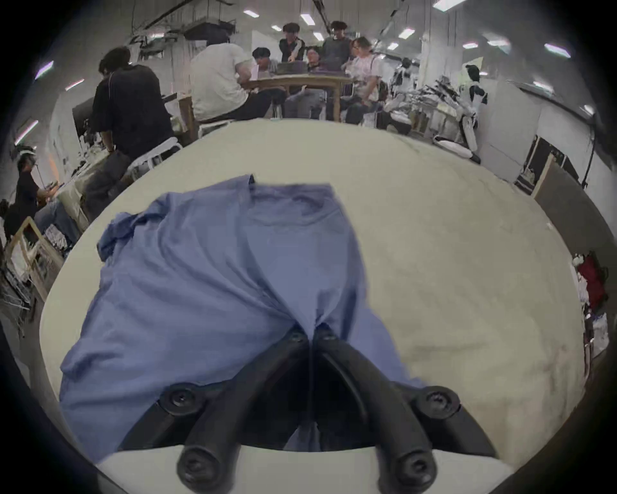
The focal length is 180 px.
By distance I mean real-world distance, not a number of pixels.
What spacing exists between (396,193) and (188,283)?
0.352 m

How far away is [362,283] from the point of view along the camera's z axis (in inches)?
6.91

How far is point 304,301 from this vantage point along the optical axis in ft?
0.497

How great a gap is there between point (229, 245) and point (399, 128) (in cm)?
364.5

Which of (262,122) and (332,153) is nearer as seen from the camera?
(332,153)

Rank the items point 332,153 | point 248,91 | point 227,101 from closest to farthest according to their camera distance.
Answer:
point 332,153, point 227,101, point 248,91

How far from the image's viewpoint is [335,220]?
229 mm

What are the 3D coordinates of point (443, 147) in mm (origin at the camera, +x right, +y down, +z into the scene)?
(1704, -1266, 1673)

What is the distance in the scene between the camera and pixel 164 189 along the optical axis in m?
0.325

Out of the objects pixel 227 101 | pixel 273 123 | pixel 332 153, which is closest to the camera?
pixel 332 153

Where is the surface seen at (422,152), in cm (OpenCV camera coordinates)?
(42.1, -35.3, 53.3)

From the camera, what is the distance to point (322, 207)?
0.245m

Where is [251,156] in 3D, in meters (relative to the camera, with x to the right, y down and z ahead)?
(-0.145, -0.229, 0.411)

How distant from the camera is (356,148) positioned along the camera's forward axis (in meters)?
0.472

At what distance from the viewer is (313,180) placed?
0.323m

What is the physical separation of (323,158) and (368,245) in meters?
0.282

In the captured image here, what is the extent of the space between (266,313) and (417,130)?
14.805 ft

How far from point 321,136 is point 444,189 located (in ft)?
1.365

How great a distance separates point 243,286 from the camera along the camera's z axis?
0.541 ft

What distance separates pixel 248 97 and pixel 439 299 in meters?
1.579

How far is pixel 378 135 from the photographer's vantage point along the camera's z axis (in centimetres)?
61.3

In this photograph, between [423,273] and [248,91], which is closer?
[423,273]

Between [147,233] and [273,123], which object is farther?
[273,123]
